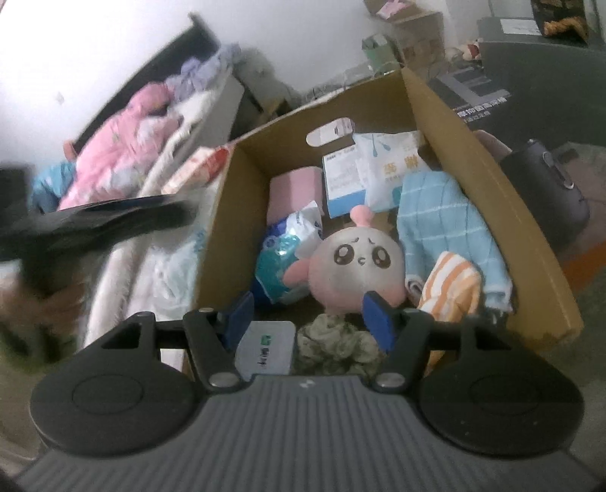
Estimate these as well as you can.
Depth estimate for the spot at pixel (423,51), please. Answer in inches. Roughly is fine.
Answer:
49
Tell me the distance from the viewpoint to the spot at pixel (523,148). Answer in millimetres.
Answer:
343
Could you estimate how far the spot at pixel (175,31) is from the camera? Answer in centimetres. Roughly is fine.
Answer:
142
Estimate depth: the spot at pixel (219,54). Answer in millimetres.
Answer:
1423
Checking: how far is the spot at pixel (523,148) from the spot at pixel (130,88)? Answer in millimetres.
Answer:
2387
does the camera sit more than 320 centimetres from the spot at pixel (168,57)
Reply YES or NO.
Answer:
NO
